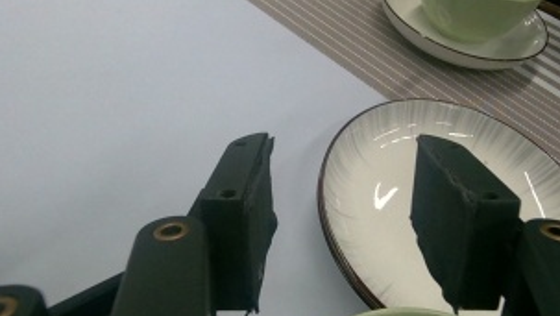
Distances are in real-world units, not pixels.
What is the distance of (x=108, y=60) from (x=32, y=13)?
86 millimetres

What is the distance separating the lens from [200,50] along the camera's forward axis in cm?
35.4

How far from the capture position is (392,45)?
393 mm

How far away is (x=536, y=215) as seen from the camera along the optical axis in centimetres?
25.9

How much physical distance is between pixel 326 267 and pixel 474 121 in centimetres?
15.7

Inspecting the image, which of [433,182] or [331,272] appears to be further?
[331,272]

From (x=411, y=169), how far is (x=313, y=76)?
4.85 inches

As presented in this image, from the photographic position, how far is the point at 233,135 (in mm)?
298

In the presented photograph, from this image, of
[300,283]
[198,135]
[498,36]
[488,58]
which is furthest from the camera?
[498,36]

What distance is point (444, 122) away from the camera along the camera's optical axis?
0.29 metres

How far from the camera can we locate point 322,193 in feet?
0.75

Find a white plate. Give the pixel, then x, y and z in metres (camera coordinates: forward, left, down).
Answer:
(522,163), at (0.275, -0.176, 0.004)

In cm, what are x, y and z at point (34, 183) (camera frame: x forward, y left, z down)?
(25.8, 14.9, 1.6)

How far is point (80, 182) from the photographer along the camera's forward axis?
26.1 cm

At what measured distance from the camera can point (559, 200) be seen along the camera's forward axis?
25.5cm

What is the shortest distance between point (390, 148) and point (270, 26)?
181 millimetres

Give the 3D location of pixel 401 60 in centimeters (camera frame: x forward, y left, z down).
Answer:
(38.0, -11.8, -9.4)
